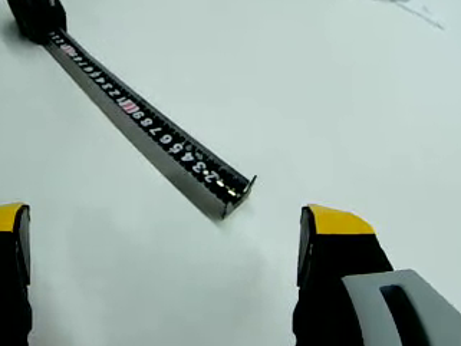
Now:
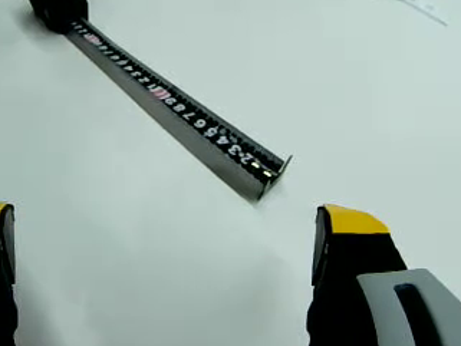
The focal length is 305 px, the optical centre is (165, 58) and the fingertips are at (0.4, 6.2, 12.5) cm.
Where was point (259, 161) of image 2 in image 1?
[224, 180]
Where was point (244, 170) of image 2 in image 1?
[207, 189]
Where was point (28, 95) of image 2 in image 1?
[6, 106]
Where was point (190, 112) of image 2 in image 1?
[156, 127]
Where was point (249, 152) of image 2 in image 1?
[213, 170]
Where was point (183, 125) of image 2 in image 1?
[148, 141]
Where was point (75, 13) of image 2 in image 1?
[53, 23]
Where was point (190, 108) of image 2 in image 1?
[157, 123]
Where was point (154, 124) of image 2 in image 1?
[122, 138]
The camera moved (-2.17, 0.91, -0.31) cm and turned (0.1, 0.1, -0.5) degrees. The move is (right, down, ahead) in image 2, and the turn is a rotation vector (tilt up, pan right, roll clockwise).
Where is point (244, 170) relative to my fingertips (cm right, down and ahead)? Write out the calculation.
In image 1: (207, 189)
Lens distortion: large, but it mostly cancels out here
Without the rotation = (207, 189) rotated by (-0.1, -0.1, 0.5) degrees = (205, 190)
Disparity in x = 205 - 244 = -39 px
Pixels from centre = 205 - 165 = 40 px
Depth = (focal length × move right - pixels from centre × move ahead) / disparity = (305 × (-2.17) - 40 × (-0.31)) / (-39) = (-661.85 - (-12.4)) / (-39) = -649.45 / (-39) = 16.7 cm
Right of the camera ≈ 4.7 cm
Down from the camera ≈ 6.6 cm
From the fingertips = (right, down, depth) - fingertips = (4.7, 6.6, 16.7) - (0.4, 6.2, 12.5) = (4.3, 0.4, 4.2) cm
Between the fingers? no
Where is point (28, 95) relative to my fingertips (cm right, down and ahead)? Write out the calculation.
In image 1: (6, 106)
Lens distortion: too large to triangulate
Depth ≈ 22.0 cm
Right of the camera ≈ -10.8 cm
Down from the camera ≈ 2.9 cm
From the fingertips = (right, down, depth) - fingertips = (-10.8, 2.9, 22.0) - (0.4, 6.2, 12.5) = (-11.2, -3.3, 9.5) cm
Between the fingers? no
